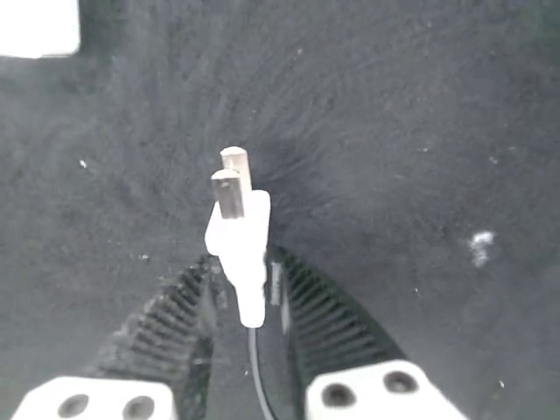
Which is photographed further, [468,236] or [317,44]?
[468,236]

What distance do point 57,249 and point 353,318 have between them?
9.5 cm

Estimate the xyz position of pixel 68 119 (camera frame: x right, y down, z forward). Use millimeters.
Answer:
(-58, -24, 112)

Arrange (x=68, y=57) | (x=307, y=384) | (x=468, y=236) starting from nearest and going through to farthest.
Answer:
(x=307, y=384) → (x=68, y=57) → (x=468, y=236)

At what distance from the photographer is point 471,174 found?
0.397ft

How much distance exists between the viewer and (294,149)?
11.7cm

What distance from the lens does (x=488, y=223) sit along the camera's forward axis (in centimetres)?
12.7

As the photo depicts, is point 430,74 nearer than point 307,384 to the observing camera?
No

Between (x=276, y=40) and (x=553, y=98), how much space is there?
0.265ft

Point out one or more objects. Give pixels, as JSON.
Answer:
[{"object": "white two-prong plug", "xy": [238, 237]}]

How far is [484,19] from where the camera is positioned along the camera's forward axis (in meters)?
0.106

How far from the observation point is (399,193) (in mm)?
123

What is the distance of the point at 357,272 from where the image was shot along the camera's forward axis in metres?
0.132

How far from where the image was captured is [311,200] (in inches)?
4.83

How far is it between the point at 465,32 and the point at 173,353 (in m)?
0.108

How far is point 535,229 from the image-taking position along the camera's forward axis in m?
0.128

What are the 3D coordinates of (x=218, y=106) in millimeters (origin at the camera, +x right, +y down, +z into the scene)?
(-16, -28, 112)
